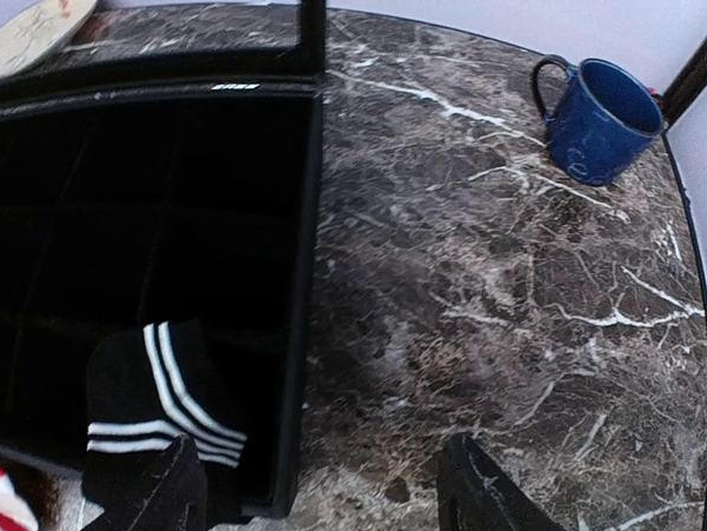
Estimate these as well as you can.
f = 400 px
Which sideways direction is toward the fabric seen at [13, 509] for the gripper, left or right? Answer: Left
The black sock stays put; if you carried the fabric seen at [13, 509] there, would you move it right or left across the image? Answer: Right
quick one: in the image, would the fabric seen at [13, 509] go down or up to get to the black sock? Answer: Up
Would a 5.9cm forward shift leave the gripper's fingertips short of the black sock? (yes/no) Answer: Yes
